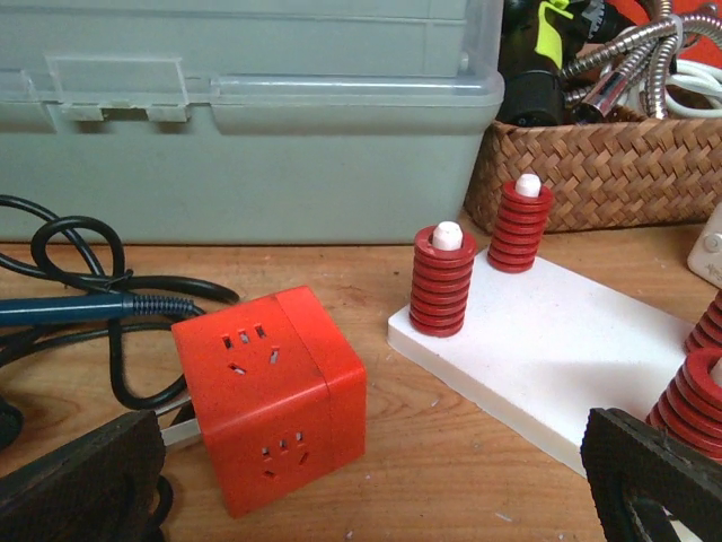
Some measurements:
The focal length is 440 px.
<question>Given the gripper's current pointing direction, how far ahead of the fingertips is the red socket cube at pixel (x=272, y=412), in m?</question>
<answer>Estimated 0.040 m.</answer>
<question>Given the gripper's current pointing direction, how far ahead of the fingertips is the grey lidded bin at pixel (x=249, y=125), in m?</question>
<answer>Estimated 0.192 m.</answer>
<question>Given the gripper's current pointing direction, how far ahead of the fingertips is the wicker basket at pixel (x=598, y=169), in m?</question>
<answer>Estimated 0.242 m.</answer>
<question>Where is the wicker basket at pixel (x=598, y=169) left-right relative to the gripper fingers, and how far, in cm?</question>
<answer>Close to 16.0 cm to the right.</answer>
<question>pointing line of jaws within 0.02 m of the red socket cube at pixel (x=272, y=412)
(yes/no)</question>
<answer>no</answer>
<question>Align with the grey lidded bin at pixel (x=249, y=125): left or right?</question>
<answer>I'd say left.</answer>
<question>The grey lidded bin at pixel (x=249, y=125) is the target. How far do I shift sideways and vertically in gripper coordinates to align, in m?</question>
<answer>It's 0.071 m to the left and 0.041 m up.</answer>
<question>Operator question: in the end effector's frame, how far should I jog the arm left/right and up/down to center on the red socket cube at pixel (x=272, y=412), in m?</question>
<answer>The alignment correction needed for the red socket cube at pixel (x=272, y=412) in gripper coordinates is 0.033 m to the left and 0.032 m down.</answer>
